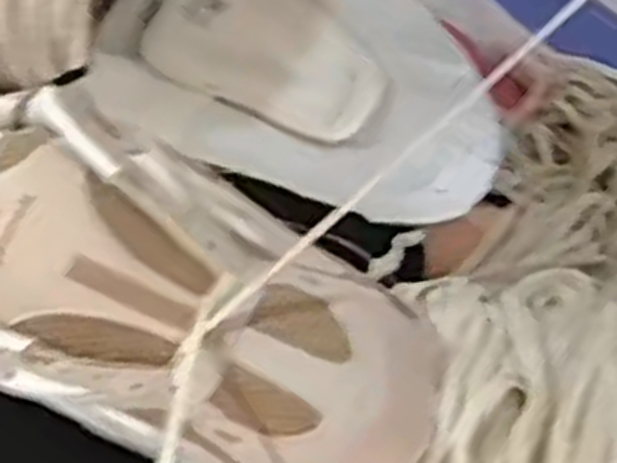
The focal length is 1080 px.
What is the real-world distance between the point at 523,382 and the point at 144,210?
0.569 feet

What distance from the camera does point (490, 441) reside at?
0.43m

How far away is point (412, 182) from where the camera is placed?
620mm

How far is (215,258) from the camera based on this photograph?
46.0 centimetres

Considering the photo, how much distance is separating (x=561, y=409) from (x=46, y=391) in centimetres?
21.3

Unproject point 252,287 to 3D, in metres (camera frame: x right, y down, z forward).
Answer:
(-0.023, 0.023, 0.448)

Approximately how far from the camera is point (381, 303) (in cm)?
47.8

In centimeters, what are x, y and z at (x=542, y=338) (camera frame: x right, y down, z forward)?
(10.3, 4.6, 47.5)

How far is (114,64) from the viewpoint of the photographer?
23.16 inches

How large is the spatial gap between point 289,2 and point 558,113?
0.31 metres

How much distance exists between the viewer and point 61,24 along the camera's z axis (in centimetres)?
55.2

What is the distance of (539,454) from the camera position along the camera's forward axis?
43.9 centimetres

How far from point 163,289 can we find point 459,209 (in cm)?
22.3

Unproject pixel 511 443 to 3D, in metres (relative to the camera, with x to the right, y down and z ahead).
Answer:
(0.081, 0.083, 0.434)

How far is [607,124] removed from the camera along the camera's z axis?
81.7cm

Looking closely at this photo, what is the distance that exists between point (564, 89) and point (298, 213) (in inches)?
14.70

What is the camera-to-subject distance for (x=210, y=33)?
24.07 inches
